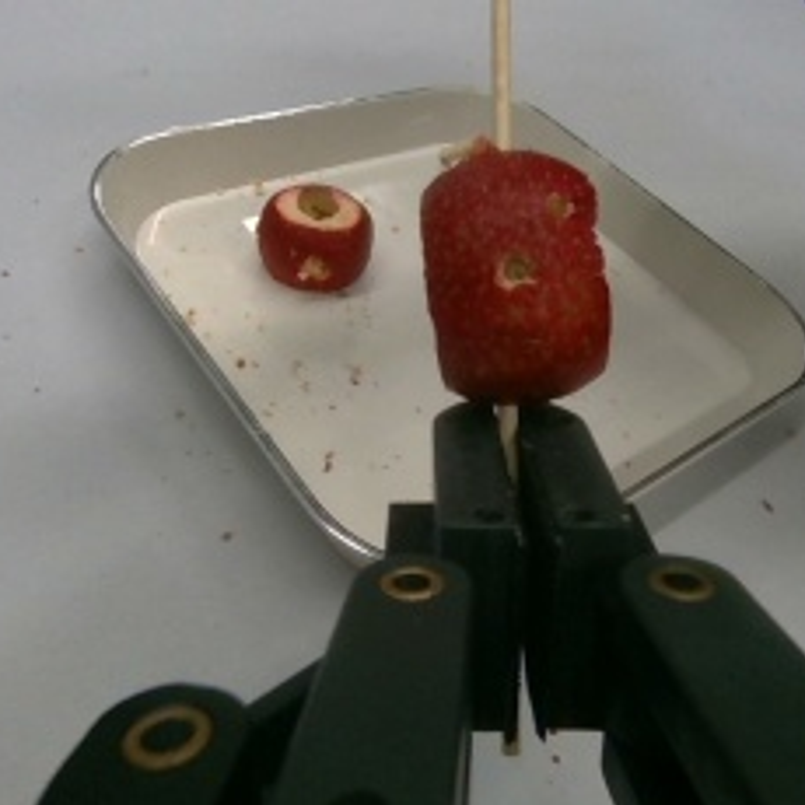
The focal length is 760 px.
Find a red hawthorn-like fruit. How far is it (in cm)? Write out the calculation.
Pixel: (509, 211)
Edge pixels: (499, 153), (531, 399)
Size in the image = sqrt((531 - 499)^2 + (399 - 153)^2) = 248 px
True size: about 2.7 cm
Distance = focal length * true size / size in the image = 760 * 2.7 / 248 = 8.3 cm
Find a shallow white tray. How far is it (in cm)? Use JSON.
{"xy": [316, 358], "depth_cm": 18.2}
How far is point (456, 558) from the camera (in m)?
0.07
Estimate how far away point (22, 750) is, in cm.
11.8
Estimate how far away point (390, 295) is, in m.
0.20
